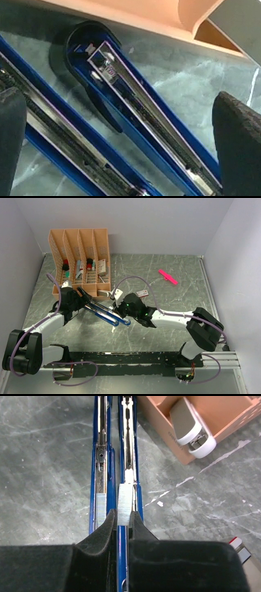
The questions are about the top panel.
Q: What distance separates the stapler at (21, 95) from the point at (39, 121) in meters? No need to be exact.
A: roughly 0.03 meters
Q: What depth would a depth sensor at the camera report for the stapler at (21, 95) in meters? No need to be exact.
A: roughly 0.14 meters
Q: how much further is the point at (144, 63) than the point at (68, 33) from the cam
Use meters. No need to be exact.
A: roughly 0.04 meters
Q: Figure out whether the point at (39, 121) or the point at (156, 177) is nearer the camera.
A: the point at (39, 121)
